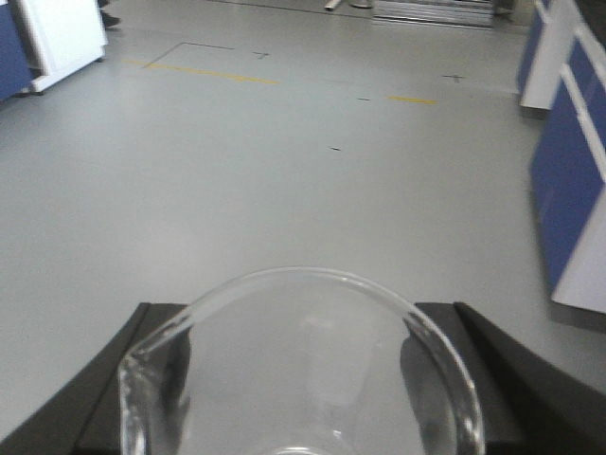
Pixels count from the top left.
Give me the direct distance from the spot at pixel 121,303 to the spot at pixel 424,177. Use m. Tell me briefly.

roughly 1.35 m

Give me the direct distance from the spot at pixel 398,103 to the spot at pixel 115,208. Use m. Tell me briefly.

roughly 1.65 m

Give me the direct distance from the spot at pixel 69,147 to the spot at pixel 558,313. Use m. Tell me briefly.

roughly 2.14 m

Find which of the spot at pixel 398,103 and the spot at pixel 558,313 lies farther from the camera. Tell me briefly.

The spot at pixel 398,103 is further away.

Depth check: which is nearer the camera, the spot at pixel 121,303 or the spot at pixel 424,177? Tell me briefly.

Going with the spot at pixel 121,303.

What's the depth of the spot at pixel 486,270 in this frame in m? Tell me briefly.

I'd estimate 1.65 m.

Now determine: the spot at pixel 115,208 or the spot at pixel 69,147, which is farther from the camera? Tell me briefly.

The spot at pixel 69,147 is further.

